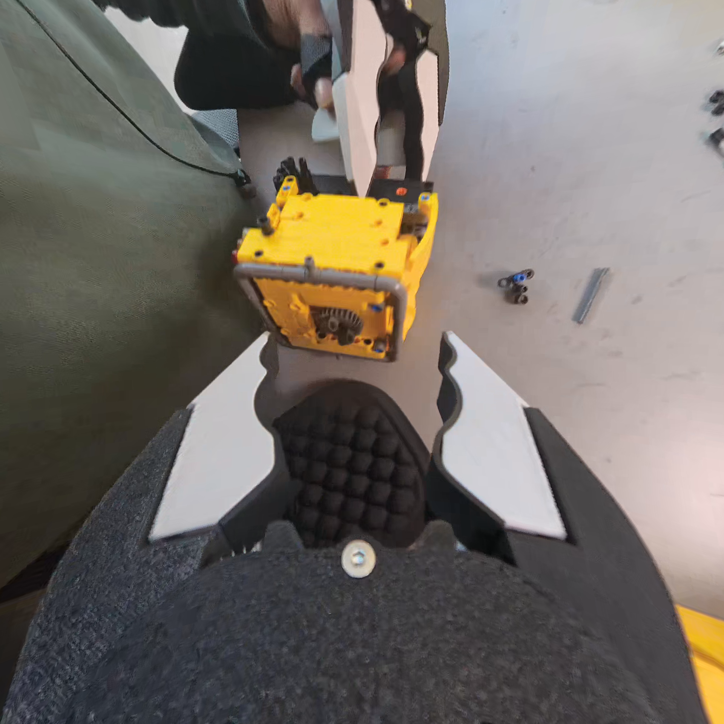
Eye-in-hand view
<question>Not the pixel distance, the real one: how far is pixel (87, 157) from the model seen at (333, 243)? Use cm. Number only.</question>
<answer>14.1</answer>
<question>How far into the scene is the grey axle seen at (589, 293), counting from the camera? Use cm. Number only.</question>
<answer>21.8</answer>
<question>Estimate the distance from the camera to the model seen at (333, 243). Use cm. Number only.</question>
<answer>16.2</answer>
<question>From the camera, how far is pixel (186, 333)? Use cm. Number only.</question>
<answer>20.0</answer>
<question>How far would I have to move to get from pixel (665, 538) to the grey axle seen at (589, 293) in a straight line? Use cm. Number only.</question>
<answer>16.0</answer>
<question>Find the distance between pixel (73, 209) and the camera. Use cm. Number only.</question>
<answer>15.3</answer>
